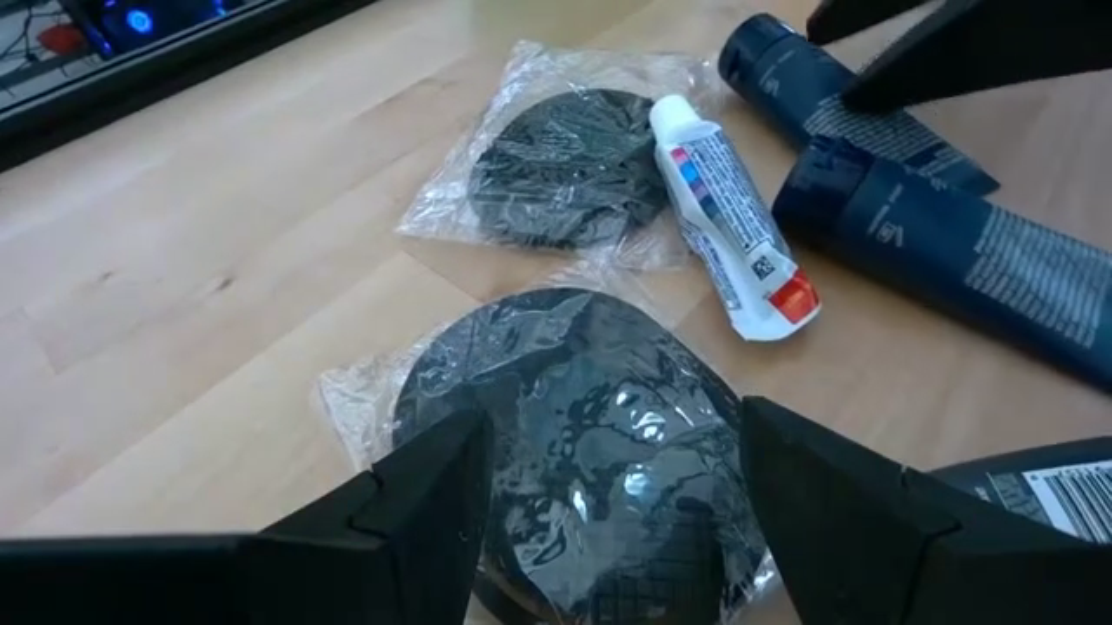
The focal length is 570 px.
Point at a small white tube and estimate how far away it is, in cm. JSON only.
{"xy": [727, 219], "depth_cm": 15.2}
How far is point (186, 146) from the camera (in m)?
0.254
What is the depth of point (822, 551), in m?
0.078
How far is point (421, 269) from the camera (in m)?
0.183
